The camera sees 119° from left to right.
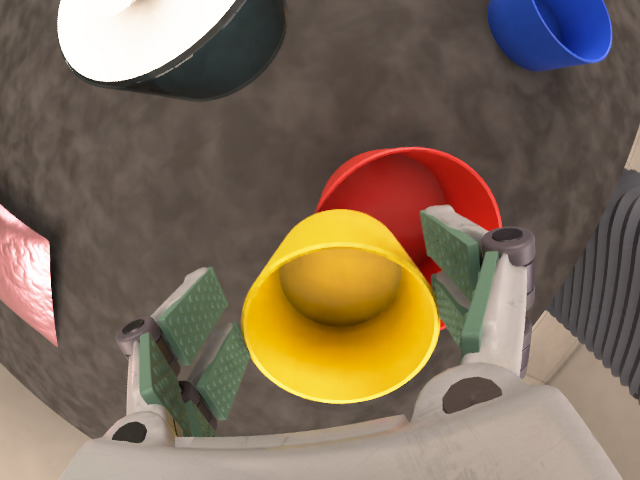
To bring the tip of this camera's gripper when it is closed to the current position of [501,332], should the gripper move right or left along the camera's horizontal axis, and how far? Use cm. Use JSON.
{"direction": "right", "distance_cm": 3.0}

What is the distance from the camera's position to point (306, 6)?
0.259 metres

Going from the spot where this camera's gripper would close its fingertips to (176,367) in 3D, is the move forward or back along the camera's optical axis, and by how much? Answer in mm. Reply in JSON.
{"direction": "back", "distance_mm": 35}

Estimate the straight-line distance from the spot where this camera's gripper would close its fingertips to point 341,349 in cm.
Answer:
7.9

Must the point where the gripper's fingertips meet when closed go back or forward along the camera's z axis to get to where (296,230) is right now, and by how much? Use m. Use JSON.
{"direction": "forward", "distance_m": 0.045}

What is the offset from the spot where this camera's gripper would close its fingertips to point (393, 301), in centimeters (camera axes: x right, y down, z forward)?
(4.6, 1.6, 7.4)

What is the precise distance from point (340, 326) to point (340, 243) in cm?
10.9

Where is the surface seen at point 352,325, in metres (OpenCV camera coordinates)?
(0.023, 0.061, 0.211)

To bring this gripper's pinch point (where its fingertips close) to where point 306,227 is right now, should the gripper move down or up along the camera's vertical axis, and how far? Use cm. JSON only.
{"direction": "up", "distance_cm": 3.2}

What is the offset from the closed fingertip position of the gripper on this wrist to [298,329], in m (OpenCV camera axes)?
(-0.017, 0.033, 0.069)

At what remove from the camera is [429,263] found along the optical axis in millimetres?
319

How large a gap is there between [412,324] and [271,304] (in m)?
0.083

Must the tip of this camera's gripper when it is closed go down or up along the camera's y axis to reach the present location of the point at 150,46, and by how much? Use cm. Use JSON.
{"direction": "up", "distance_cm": 15.0}

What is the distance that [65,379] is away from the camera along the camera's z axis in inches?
17.70

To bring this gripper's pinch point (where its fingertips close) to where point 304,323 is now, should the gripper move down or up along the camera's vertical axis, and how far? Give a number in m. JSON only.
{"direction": "down", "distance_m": 0.032}

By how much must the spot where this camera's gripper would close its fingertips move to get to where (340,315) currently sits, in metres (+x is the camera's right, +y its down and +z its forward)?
(0.011, 0.027, 0.082)

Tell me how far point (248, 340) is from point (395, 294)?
0.347 feet

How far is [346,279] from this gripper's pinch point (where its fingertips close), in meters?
0.074

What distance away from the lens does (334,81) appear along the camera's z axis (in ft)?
0.937

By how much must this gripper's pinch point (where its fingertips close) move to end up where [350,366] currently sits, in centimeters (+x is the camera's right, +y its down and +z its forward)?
(1.5, 5.1, 4.8)
